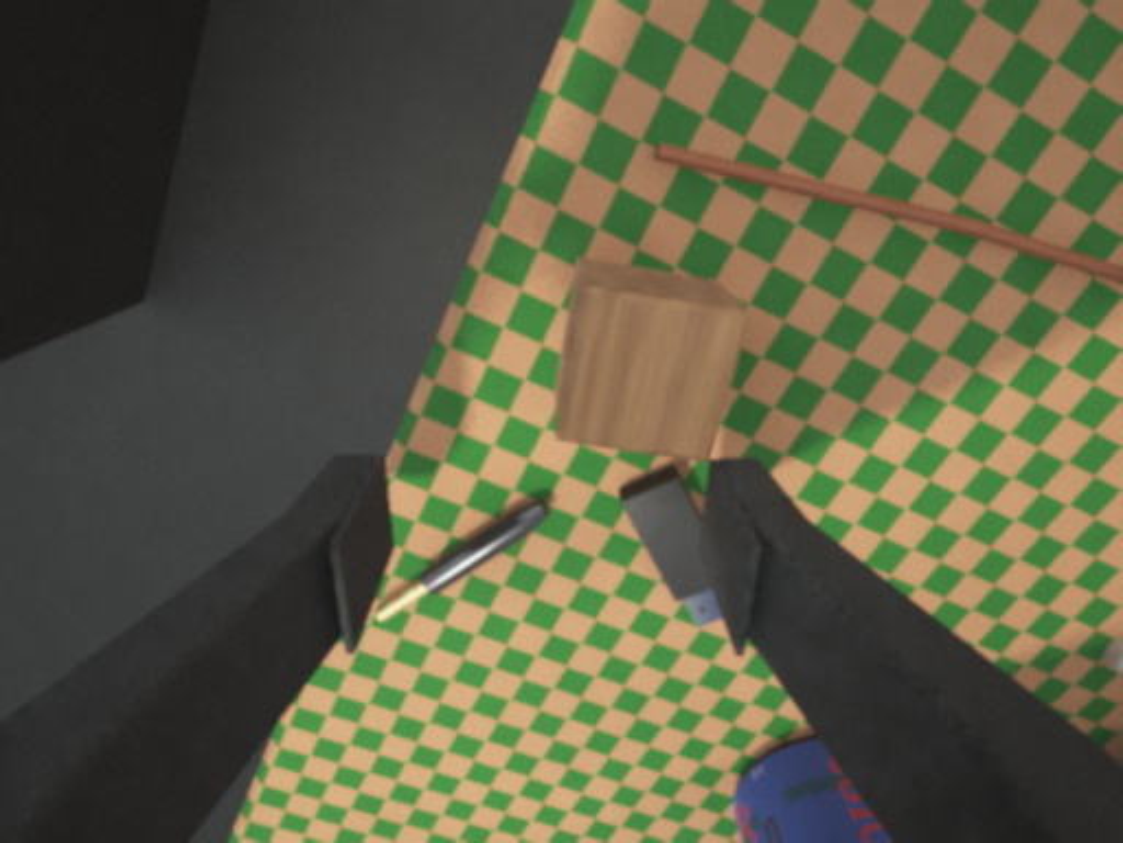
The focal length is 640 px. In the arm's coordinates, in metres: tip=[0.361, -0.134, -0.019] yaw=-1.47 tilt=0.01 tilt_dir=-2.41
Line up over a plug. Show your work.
Plug: at (470, 556)
Going straight down, the gripper lands at: (547, 461)
Offset right in the picture ≈ -0.020 m
Offset up in the picture ≈ -0.024 m
Picture right, in the arm's axes = (cos(yaw), sin(yaw)) = (cos(-1.47), sin(-1.47)) = (0.101, -0.995)
Picture up, in the arm's axes = (-sin(yaw), cos(yaw)) = (0.995, 0.101)
Move = offset right · picture right + offset up · picture up = -0.020 · (0.101, -0.995) + (-0.024) · (0.995, 0.101) = (-0.026, 0.017) m
Target = tip + move = (0.361, -0.134) + (-0.026, 0.017) = (0.335, -0.117) m
Length of the move = √((-0.026)² + 0.017²) = 0.031 m
Lined up to begin with (within 0.02 m)? 0.031 ≥ 0.02, so no
